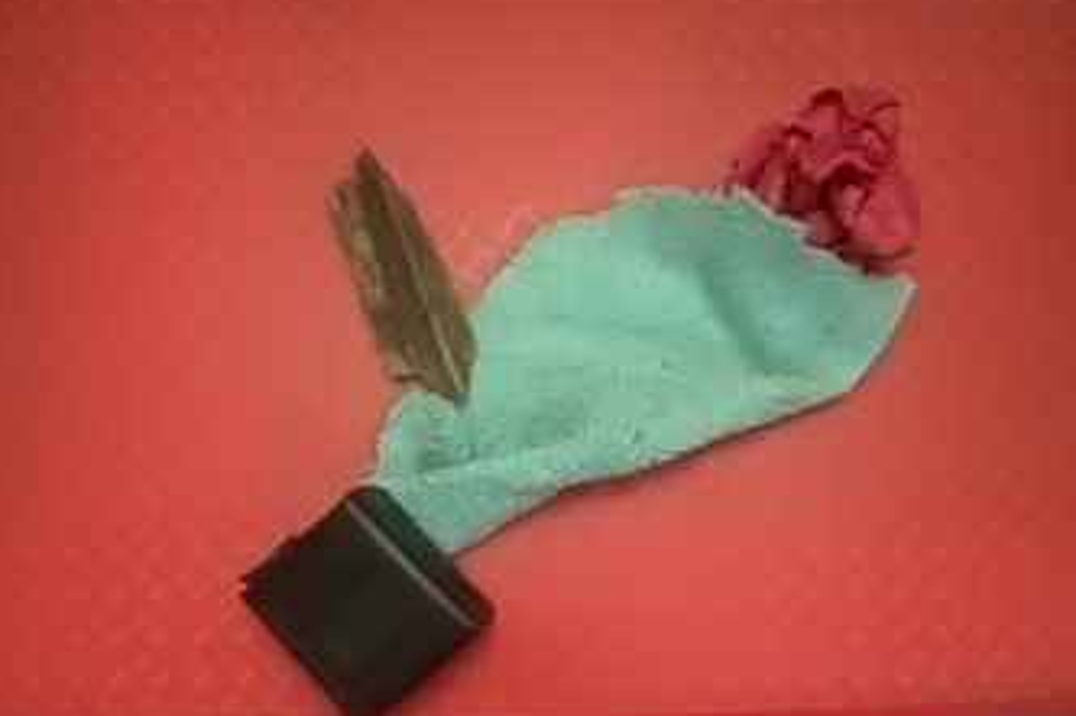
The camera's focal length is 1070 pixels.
**Question:** Suppose a robot drags the black block at 367,604 a little to the left. Relative to the image, is that away from the centre or toward the centre?
A) toward the centre
B) away from the centre
**Answer:** B

**Question:** If a scanner read this picture from top to bottom, which of the black block at 367,604 or the wood chip at 400,277 would get scanned last?
A) the black block
B) the wood chip
**Answer:** A

